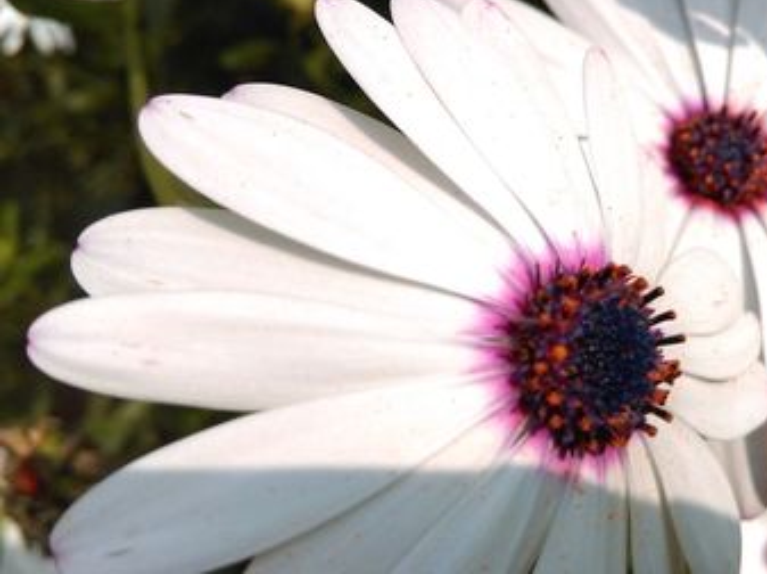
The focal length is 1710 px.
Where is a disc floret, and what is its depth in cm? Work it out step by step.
Pixel: (590, 358)
Opposite edges: (583, 265), (595, 454)
Apparent span = sqrt((595 - 583)**2 + (454 - 265)**2) = 189 px
Real span ~ 1.4 cm
Distance from the camera = focal length * real span / apparent span = 1710 * 1.4 / 189 = 12.7 cm
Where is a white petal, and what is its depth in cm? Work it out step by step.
Pixel: (237, 347)
Opposite edges: (28, 347), (479, 351)
Apparent span = sqrt((479 - 28)**2 + (351 - 347)**2) = 451 px
Real span ~ 2.8 cm
Distance from the camera = focal length * real span / apparent span = 1710 * 2.8 / 451 = 10.6 cm
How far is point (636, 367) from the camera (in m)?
0.124
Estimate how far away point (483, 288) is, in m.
0.120
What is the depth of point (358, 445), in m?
0.110
